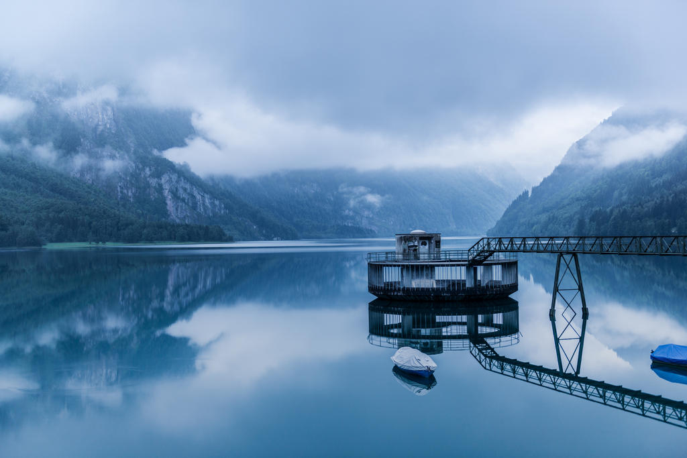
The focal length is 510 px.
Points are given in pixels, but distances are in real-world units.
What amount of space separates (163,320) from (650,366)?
51370mm

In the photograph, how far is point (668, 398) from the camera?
31.0 metres

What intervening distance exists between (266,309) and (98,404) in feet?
129

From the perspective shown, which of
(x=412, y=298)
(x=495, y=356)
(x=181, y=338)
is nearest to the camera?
(x=495, y=356)

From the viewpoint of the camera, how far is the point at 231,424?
28688 mm

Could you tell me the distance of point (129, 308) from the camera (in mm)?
71062

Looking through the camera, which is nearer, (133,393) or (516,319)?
(133,393)

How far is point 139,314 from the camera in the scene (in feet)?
217

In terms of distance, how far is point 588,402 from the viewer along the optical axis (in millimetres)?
31469

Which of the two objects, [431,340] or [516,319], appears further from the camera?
[516,319]

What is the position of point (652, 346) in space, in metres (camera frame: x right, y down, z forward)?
(27.07, 10.29, 44.94)

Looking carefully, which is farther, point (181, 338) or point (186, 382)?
point (181, 338)

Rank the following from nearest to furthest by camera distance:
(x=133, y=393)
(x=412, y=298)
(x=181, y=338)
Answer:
1. (x=133, y=393)
2. (x=181, y=338)
3. (x=412, y=298)

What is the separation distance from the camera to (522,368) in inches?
1516

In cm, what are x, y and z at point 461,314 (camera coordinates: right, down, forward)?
(1323, 958, 5766)

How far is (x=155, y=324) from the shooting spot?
196 ft

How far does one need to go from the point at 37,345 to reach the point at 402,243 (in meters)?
43.9

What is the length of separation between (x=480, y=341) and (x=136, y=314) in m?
44.1

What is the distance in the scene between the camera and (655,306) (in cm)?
6600

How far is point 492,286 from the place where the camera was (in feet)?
212

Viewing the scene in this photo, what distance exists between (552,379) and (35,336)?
159 feet

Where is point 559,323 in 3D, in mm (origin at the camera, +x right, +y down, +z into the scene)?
(23476, 10264, 55656)

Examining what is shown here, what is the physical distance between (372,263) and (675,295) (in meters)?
45.4
